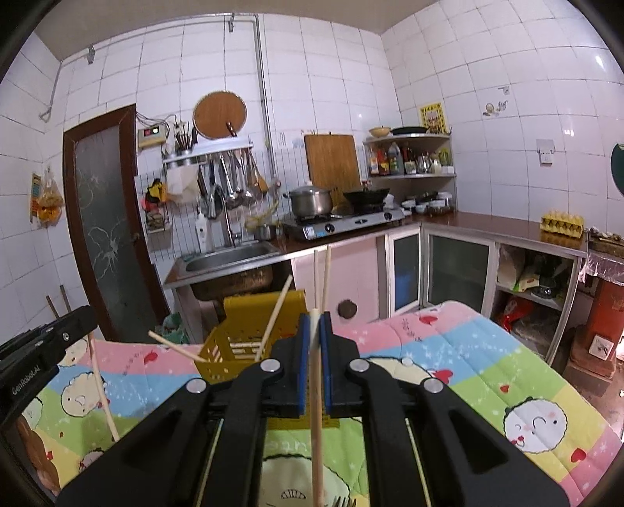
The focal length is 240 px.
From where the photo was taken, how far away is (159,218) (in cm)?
115.8

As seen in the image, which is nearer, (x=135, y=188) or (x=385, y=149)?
(x=135, y=188)

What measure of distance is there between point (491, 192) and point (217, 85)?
2.123m

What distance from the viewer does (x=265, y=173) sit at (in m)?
1.542

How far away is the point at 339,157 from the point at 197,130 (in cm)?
105.2

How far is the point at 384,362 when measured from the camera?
0.338 metres

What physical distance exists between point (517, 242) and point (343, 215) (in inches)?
39.41

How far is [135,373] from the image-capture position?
0.342m

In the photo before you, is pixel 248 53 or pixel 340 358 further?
pixel 248 53

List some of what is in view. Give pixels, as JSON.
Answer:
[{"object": "fork", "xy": [343, 501]}]

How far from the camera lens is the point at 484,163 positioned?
1.367 metres

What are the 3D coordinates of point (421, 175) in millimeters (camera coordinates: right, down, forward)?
(807, -604, 1600)

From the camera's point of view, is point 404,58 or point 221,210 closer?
point 221,210

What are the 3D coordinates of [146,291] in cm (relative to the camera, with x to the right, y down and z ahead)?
(-115.4, 24.5, 136.4)

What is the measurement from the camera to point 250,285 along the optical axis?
3.768 feet

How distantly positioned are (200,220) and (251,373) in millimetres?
1493

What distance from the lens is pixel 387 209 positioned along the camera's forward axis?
1.491 m

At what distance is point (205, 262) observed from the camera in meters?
1.181
